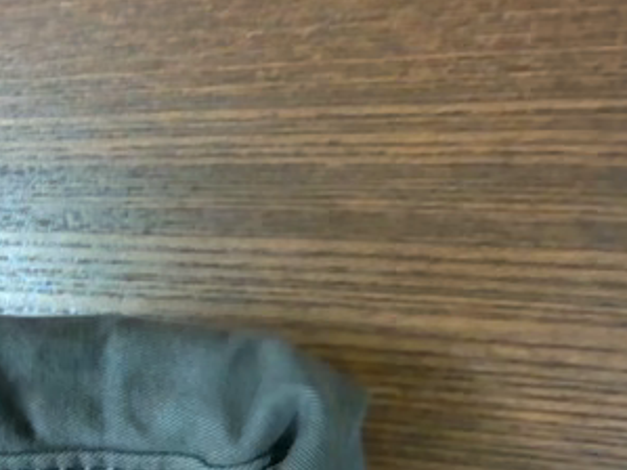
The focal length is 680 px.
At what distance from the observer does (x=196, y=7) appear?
135 mm

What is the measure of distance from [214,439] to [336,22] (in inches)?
3.15

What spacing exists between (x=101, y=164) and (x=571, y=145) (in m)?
0.087

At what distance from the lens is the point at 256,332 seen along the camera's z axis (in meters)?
0.126

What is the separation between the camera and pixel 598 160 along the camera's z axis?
0.390ft

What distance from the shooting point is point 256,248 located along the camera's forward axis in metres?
0.128

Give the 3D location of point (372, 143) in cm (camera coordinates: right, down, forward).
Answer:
(1.0, -1.6, 12.6)

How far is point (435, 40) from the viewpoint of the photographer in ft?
0.414

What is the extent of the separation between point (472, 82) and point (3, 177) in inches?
3.75

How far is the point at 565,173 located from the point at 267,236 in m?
0.053

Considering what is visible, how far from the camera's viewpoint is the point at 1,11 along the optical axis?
0.144 m

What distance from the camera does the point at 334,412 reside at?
113mm

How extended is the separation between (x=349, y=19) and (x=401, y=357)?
62 millimetres

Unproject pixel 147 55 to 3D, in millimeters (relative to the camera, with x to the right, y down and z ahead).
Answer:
(-33, -36, 136)

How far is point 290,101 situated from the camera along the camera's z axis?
0.426 feet

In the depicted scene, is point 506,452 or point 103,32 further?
point 103,32

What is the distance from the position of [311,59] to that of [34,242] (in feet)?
0.218

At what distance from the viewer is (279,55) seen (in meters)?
0.131

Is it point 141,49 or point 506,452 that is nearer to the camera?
point 506,452

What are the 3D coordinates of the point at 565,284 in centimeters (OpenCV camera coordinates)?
(4.2, 0.8, 11.7)
